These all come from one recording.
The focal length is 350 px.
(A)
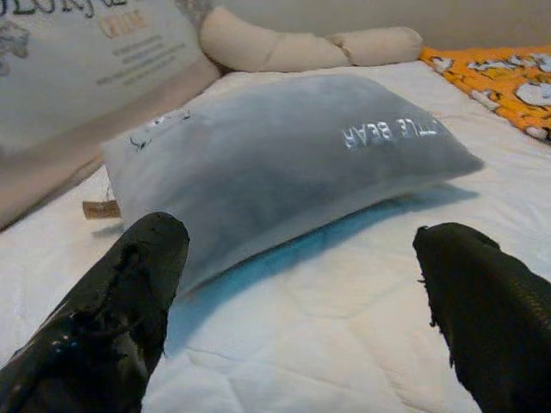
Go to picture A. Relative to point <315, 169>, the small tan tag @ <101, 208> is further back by eight centimetres.
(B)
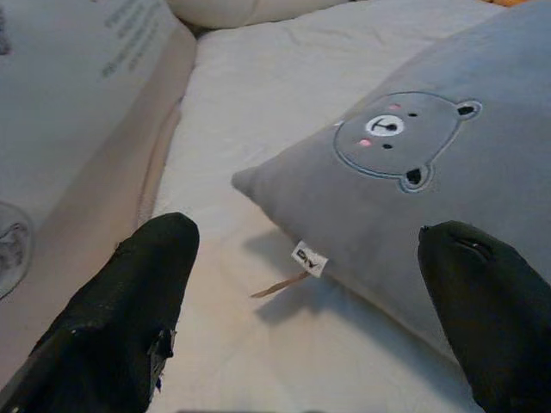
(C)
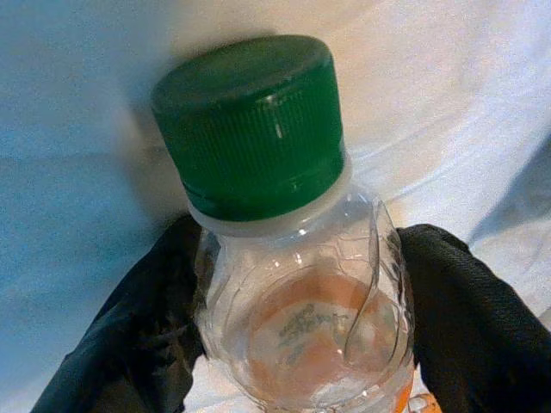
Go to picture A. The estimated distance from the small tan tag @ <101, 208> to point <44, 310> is twelve centimetres.
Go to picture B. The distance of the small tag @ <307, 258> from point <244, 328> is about nine centimetres.
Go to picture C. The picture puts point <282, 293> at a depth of eight centimetres.
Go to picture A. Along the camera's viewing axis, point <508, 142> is fifty-eight centimetres out.
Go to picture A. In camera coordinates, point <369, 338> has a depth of thirty centimetres.
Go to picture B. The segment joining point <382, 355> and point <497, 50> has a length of twenty-three centimetres.
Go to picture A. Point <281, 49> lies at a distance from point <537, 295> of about one hundred seventeen centimetres.
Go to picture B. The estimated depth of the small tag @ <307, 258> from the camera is twenty-five centimetres.
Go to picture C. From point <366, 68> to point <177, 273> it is six centimetres.
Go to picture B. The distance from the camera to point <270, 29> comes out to eighty-eight centimetres.
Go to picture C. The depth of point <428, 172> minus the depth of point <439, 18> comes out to four centimetres.
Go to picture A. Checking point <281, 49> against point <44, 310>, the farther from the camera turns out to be point <281, 49>.
